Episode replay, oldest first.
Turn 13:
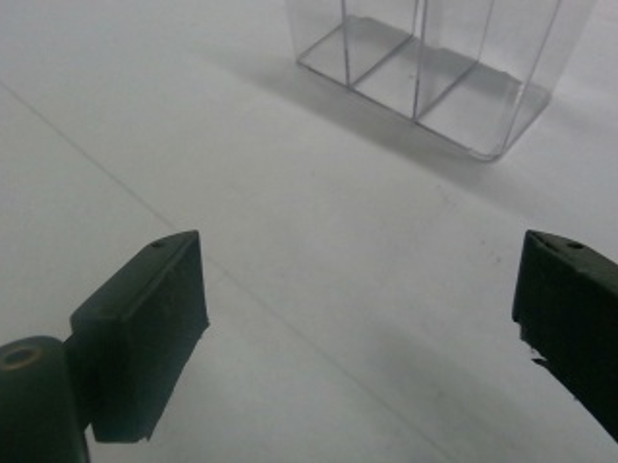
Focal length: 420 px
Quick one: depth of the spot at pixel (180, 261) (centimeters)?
Approx. 8.4cm.
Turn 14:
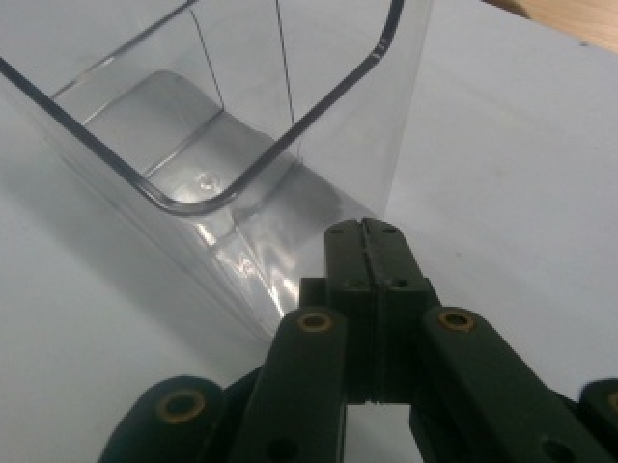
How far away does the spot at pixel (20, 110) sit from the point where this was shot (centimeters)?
Approx. 18.5cm.
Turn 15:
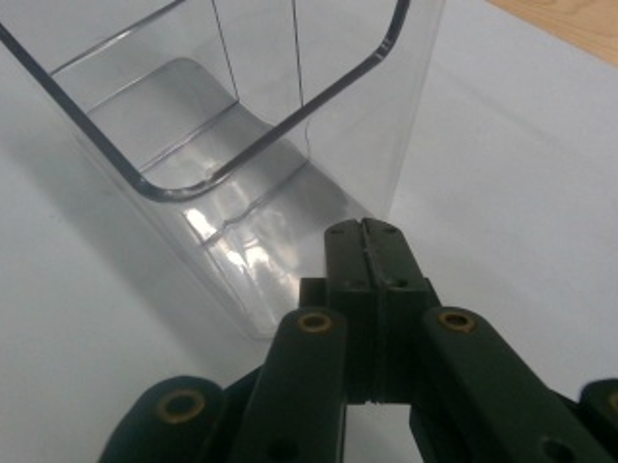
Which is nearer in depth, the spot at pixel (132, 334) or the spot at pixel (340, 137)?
The spot at pixel (132, 334).
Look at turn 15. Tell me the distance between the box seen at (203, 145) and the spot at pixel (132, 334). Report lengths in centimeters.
Approx. 7.6cm.
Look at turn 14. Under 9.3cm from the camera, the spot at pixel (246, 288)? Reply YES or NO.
NO.
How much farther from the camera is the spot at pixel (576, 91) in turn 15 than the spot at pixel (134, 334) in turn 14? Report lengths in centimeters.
3.6cm.
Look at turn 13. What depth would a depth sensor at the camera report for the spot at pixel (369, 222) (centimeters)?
Approx. 17.9cm.
